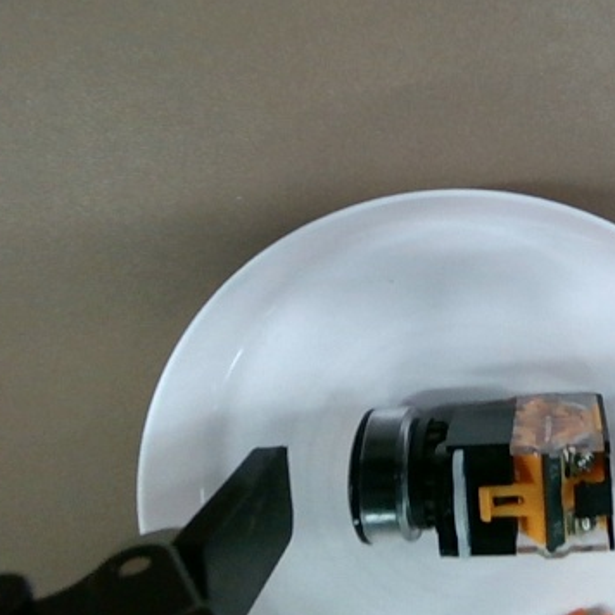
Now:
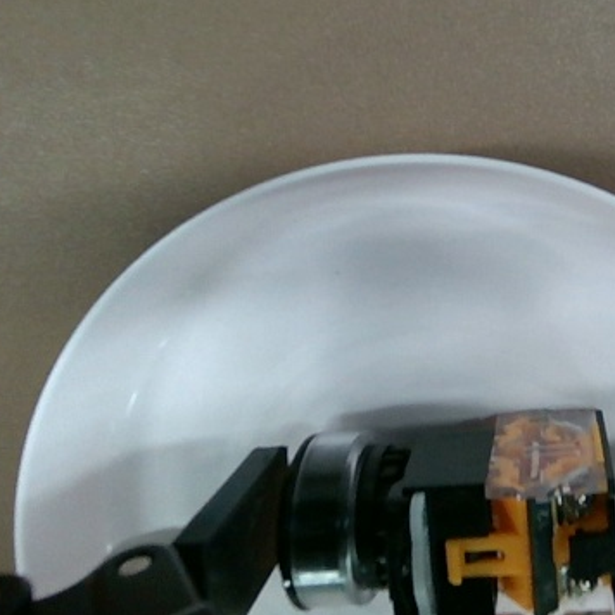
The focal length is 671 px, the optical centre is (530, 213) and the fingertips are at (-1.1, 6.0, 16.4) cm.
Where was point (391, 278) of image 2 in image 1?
[434, 286]
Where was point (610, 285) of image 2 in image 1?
[610, 293]
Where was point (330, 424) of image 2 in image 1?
[385, 400]
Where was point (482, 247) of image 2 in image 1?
[507, 262]
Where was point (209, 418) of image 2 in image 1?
[287, 395]
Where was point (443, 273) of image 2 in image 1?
[475, 282]
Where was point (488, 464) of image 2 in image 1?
[511, 431]
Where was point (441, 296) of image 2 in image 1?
[474, 300]
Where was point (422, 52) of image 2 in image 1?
[461, 107]
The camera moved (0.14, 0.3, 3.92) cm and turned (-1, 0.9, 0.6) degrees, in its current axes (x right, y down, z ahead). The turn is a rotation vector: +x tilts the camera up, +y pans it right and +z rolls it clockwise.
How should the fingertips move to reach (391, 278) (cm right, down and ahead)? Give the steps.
Match in image 1: (434, 286)
Lens distortion: small
With the camera's turn undone = (434, 286) rotated by (1, -0.9, -0.6) degrees = (424, 275)
Shift in x = 424 − 391 = 33 px
Pixels from centre = 424 − 530 = -106 px
Depth = (focal length × move right − pixels from centre × move ahead) / shift = (671 × 0.14 − (-106) × 3.92) / 33 = (93.94 − (-415.52)) / 33 = 509.46 / 33 = 15.4 cm
Right of the camera = (x − centre x) × depth / focal length = (391 − 530) × 15.4 / 671 = -3.2 cm
Down from the camera = (y − centre y) × depth / focal length = (278 − 213) × 15.4 / 671 = 1.5 cm
From the fingertips = (right, down, depth) − fingertips = (-3.2, 1.5, 15.4) − (-1.1, 6.0, 16.4) = (-2.1, -4.5, -1.0) cm
If I closed now, would that point be between the fingertips? no
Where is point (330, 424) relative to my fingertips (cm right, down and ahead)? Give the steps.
Match in image 1: (385, 400)
Lens distortion: small
With the camera's turn undone = (385, 400) rotated by (1, -0.9, -0.6) degrees = (377, 390)
Shift in x = 377 − 330 = 47 px
Pixels from centre = 377 − 530 = -153 px
Depth = (focal length × move right − pixels from centre × move ahead) / shift = (671 × 0.14 − (-153) × 3.92) / 47 = (93.94 − (-599.76)) / 47 = 693.7 / 47 = 14.8 cm
Right of the camera = (x − centre x) × depth / focal length = (330 − 530) × 14.8 / 671 = -4.4 cm
Down from the camera = (y − centre y) × depth / focal length = (424 − 213) × 14.8 / 671 = 4.7 cm
From the fingertips = (right, down, depth) − fingertips = (-4.4, 4.7, 14.8) − (-1.1, 6.0, 16.4) = (-3.3, -1.3, -1.6) cm
If I closed now, would that point be between the fingertips? maybe
